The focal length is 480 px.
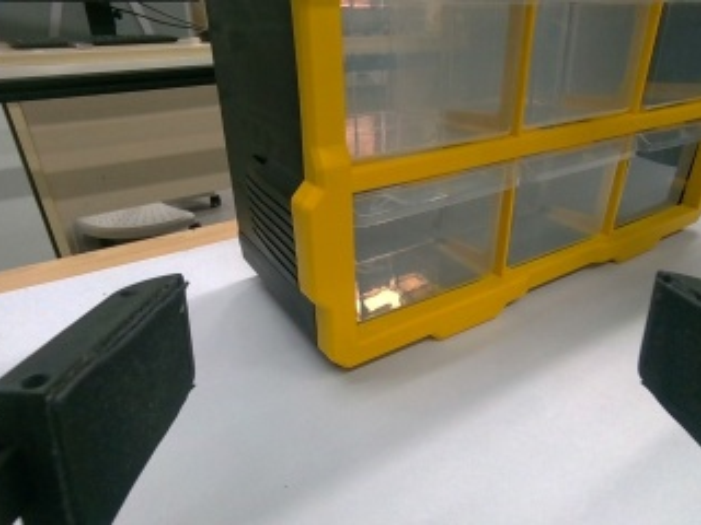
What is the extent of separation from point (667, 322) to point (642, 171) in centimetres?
36.1

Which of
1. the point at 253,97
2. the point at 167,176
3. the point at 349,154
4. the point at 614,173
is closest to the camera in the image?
the point at 349,154

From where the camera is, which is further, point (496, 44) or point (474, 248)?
point (474, 248)

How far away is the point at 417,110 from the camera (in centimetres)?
24.1

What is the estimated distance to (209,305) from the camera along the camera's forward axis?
0.35m

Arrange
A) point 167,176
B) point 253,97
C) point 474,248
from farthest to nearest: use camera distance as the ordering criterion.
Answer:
point 167,176
point 474,248
point 253,97

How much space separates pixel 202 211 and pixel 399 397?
5.899 ft

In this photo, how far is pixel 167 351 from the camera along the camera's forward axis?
0.09m

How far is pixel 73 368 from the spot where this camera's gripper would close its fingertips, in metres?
0.07

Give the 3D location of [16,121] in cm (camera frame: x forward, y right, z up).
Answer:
(115.5, -80.0, 33.9)

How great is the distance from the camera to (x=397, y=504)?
8.00 inches

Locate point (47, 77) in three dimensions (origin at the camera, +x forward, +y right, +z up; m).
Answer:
(0.907, -0.571, 0.349)

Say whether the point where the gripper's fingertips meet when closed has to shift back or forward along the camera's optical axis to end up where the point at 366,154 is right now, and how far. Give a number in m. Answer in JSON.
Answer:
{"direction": "forward", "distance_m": 0.121}

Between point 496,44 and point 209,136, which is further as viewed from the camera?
point 209,136

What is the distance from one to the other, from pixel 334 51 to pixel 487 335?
19.8 cm

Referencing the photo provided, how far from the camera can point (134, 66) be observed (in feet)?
4.03

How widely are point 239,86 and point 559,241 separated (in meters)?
0.25

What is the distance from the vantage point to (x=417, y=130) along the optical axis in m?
0.24

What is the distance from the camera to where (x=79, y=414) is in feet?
0.20

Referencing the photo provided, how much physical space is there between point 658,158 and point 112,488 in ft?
1.46

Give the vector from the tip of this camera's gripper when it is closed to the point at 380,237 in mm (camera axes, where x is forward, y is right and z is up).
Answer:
(155, 4, 22)

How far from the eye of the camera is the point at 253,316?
335 mm

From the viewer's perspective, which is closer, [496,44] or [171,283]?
[171,283]

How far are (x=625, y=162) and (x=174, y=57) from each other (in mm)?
1232

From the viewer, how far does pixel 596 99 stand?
0.31 meters

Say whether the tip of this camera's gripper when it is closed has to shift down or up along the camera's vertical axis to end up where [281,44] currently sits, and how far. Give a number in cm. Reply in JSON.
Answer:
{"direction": "up", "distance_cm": 10.6}

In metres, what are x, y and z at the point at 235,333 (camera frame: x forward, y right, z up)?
(0.317, -0.076, -0.047)
